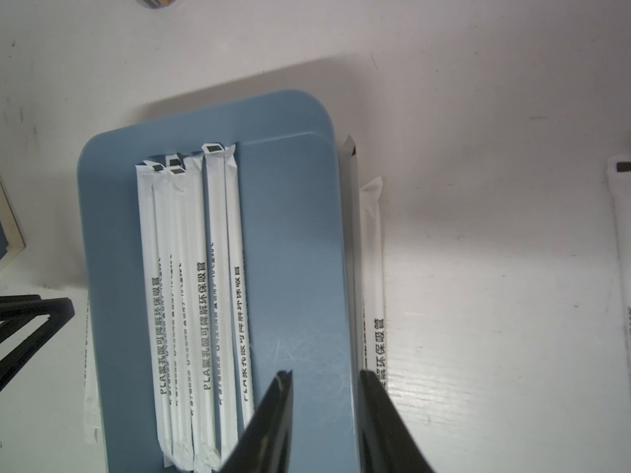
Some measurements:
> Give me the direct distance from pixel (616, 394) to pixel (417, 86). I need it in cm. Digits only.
18.6
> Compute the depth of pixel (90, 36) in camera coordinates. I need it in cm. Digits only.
21.9
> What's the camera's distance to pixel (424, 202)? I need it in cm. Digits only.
15.7
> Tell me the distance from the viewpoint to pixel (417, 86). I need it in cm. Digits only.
15.4
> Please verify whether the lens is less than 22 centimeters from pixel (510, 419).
Yep.
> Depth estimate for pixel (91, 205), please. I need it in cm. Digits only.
18.9
